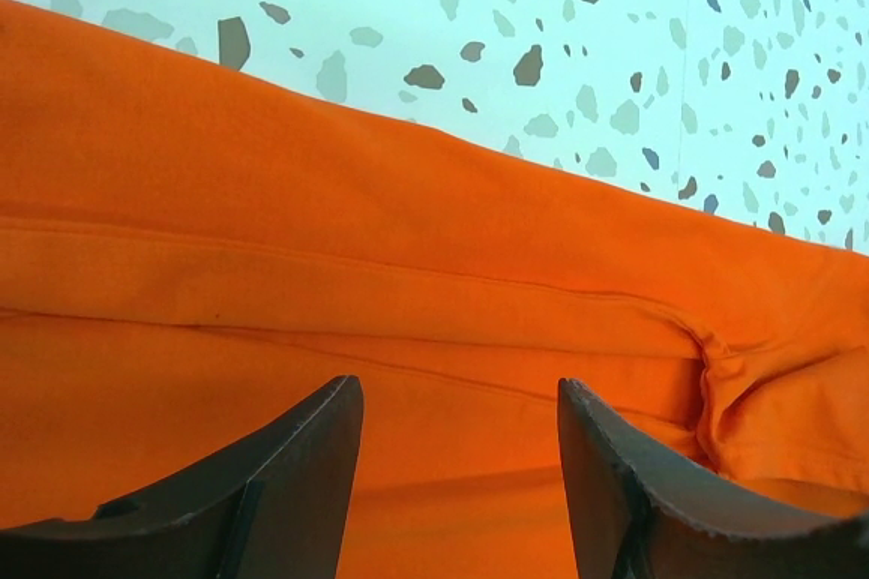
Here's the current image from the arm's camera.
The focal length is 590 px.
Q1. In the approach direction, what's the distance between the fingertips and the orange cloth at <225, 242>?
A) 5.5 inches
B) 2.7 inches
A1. B) 2.7 inches

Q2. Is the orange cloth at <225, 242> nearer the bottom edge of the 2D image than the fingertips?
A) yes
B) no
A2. B) no

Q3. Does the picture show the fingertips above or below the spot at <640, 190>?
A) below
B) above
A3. A) below

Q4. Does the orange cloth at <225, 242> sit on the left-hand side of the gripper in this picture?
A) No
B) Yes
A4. B) Yes

